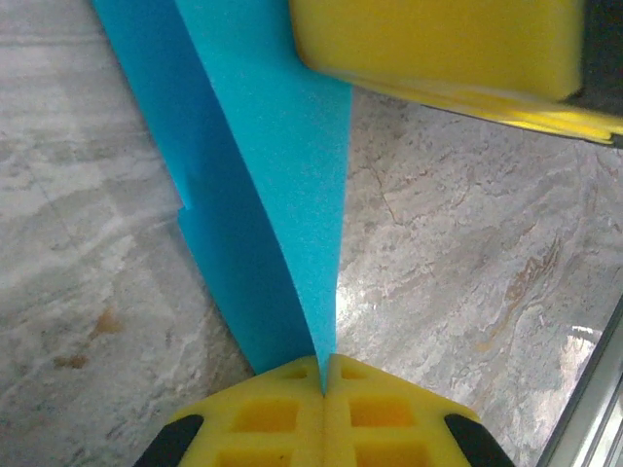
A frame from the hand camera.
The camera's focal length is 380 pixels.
How far would I have to move to get from the blue paper @ (263, 146) to pixel (183, 332) in a straight line?
A: 0.040 metres
B: 0.062 metres
C: 0.017 metres
D: 0.026 metres
A: 0.040 metres
What's farther from the viewpoint: pixel (41, 305) or pixel (337, 237)?
A: pixel (337, 237)
B: pixel (41, 305)
A: pixel (337, 237)
Estimate the distance between the camera and the blue paper @ (263, 146).
A: 0.018 metres
B: 0.009 metres
C: 0.077 metres
D: 0.038 metres
C: 0.077 metres
Compute the norm of the vector from pixel (38, 267) to pixel (41, 305).
0.006 metres
What depth does the camera see pixel (38, 267) at?
A: 0.110 metres
B: 0.199 metres
C: 0.061 metres
C: 0.061 metres
between pixel (417, 170) and pixel (183, 332) which is further from camera
A: pixel (183, 332)
B: pixel (417, 170)
B: pixel (417, 170)
distance pixel (466, 211) and pixel (337, 237)
A: 0.061 metres
B: 0.116 metres
A: 0.061 metres
